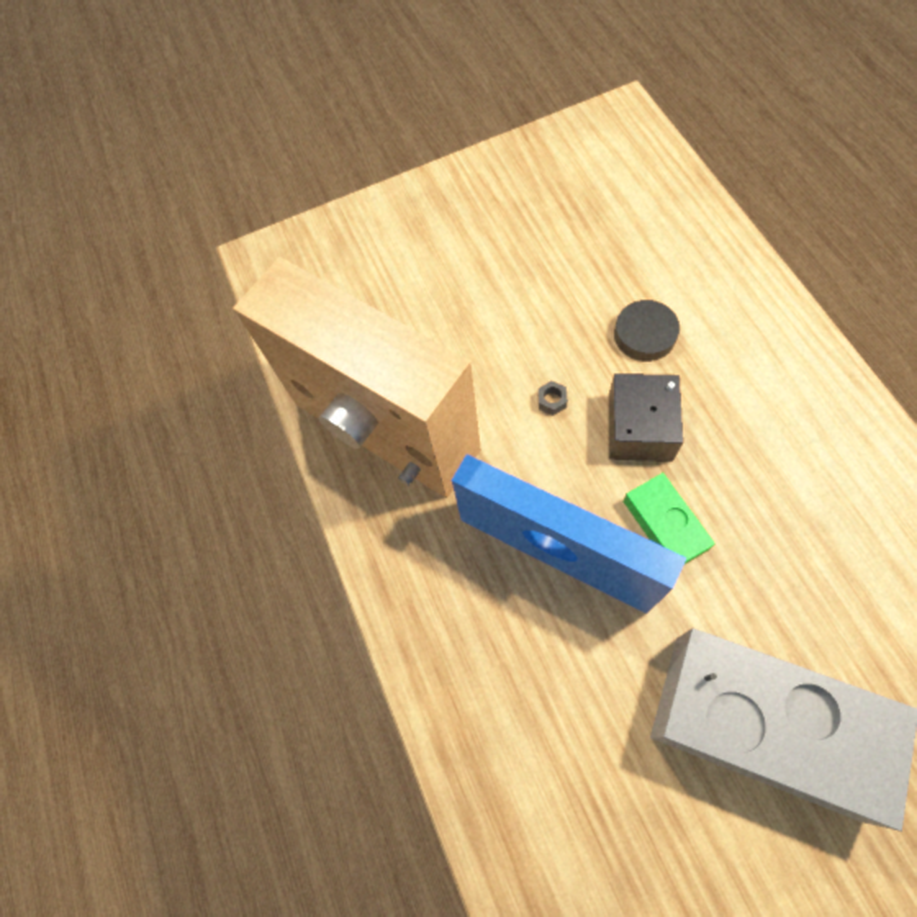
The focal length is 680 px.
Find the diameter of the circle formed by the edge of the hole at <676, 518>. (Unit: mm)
18
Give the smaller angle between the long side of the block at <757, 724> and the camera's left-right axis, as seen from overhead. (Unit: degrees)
21
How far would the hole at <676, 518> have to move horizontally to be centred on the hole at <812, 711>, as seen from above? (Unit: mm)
162
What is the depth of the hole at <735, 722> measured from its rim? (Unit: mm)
5
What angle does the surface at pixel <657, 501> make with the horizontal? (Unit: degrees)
1
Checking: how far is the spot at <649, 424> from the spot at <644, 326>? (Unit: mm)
114
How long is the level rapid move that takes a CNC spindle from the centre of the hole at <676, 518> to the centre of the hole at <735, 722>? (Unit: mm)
155
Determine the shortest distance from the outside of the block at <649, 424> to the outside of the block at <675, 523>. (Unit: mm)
18
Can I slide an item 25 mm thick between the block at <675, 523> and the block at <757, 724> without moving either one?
Yes.
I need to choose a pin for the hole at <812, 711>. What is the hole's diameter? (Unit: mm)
36
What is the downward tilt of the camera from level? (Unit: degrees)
67
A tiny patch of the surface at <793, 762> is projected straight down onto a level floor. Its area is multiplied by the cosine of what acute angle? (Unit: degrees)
0
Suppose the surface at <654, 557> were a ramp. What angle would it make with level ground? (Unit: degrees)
0
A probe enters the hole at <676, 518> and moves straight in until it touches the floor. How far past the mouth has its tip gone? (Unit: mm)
4
